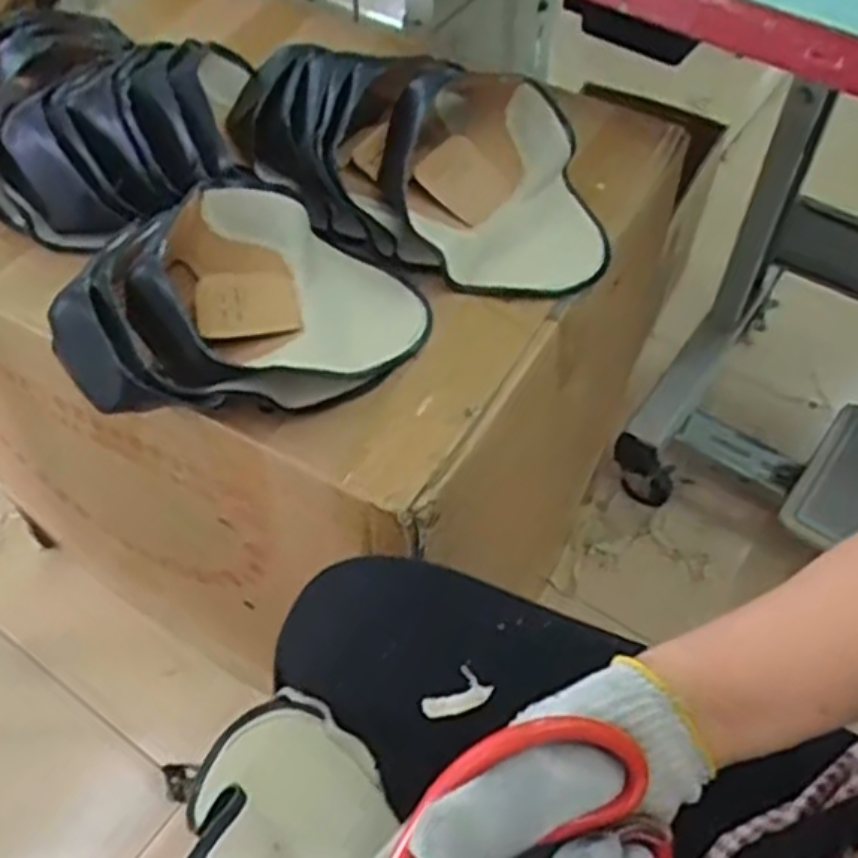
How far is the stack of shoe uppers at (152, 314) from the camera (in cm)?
65.5
